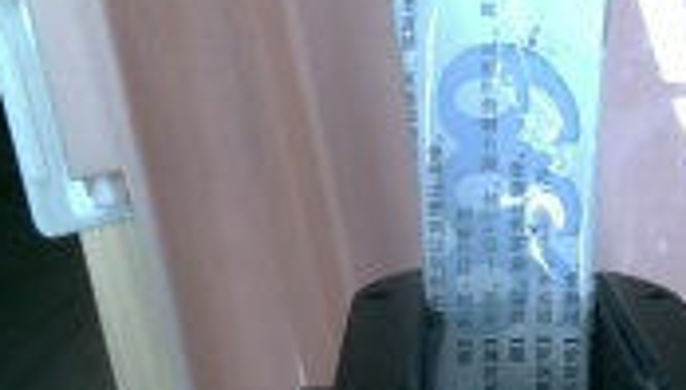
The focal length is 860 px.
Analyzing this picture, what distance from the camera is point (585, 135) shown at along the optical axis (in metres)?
0.09

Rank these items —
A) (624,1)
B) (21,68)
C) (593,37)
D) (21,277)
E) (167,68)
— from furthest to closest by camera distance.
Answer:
1. (21,277)
2. (167,68)
3. (624,1)
4. (21,68)
5. (593,37)

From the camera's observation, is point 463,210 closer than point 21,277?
Yes

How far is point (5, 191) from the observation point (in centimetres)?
33.9

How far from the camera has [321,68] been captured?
25.4 cm

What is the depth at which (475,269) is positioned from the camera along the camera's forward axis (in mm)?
94

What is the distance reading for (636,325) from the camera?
0.09 meters

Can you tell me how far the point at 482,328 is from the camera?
3.75 inches

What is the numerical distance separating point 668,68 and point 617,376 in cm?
17.3

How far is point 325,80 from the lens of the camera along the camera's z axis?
25.3 cm

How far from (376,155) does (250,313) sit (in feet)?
0.20

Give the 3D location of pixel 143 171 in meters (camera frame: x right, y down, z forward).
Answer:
(-0.029, -0.003, 0.131)

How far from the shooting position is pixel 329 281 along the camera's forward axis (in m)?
0.26

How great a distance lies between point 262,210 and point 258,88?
0.115ft

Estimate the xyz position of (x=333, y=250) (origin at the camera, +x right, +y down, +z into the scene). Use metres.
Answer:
(-0.002, 0.017, 0.254)

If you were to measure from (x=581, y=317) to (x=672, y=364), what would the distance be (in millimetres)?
15

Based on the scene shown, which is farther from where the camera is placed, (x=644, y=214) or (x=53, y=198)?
(x=644, y=214)

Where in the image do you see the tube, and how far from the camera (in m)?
[514,175], 0.093 m
